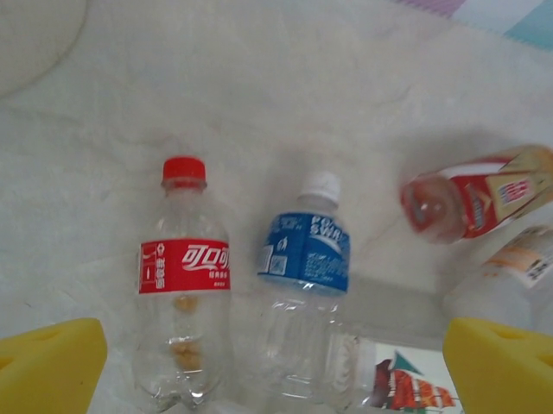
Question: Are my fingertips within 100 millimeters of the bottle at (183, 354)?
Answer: No.

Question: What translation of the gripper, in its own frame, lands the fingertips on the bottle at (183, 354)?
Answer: 59 millimeters to the left / 113 millimeters down / 91 millimeters forward.

